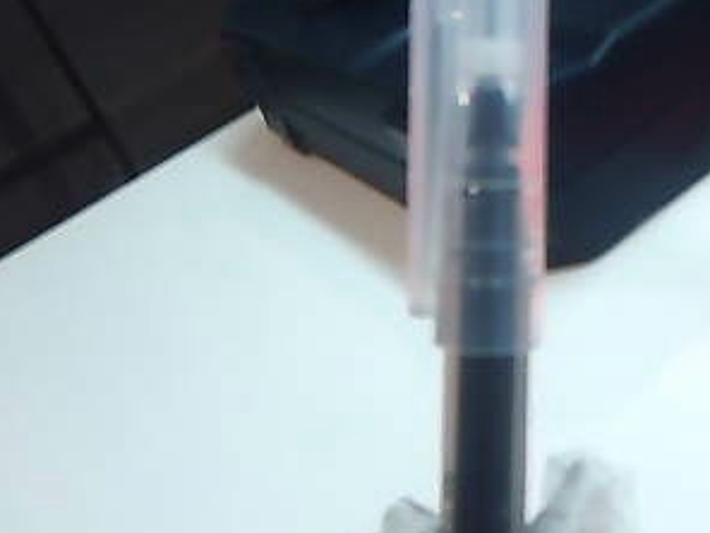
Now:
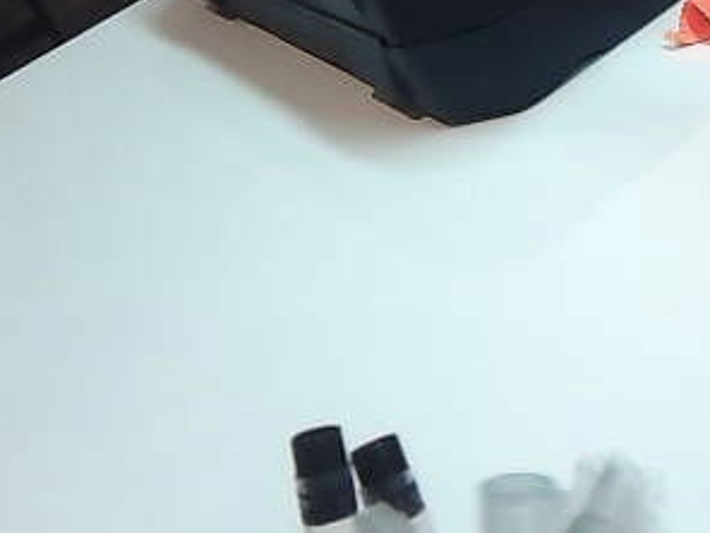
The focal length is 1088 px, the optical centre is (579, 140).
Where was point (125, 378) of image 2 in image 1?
[222, 523]
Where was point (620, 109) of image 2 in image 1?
[683, 264]
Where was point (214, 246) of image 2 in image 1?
[300, 389]
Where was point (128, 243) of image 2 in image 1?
[217, 383]
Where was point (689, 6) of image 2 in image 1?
out of view
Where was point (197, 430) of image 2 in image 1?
out of view
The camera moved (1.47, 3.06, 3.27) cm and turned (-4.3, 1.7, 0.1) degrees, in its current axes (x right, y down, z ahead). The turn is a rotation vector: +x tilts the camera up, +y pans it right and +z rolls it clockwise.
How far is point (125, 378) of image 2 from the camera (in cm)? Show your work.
Same point in image 1: (222, 523)
Lens distortion: small
Corrected for the turn = (222, 523) rotated by (4.3, -1.7, -0.1) degrees = (195, 437)
Shift in x = 195 - 125 = 70 px
Pixels from centre = 195 - 579 = -384 px
Depth = (focal length · move right - pixels from centre · move ahead) / shift = (1088 · 1.47 - (-384) · 3.27) / 70 = (1599.36 - (-1255.68)) / 70 = 2855.04 / 70 = 40.8 cm
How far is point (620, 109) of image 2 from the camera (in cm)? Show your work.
Same point in image 1: (683, 264)
Lens distortion: small
Corrected for the turn = (683, 264) rotated by (4.3, -1.7, -0.1) degrees = (650, 181)
Shift in y = 181 - 109 = 72 px
Pixels from centre = 181 - 140 = 41 px
Depth = (focal length · move down - pixels from centre · move ahead) / shift = (1088 · 3.06 - 41 · 3.27) / 72 = (3329.28 - 134.07) / 72 = 3195.21 / 72 = 44.4 cm
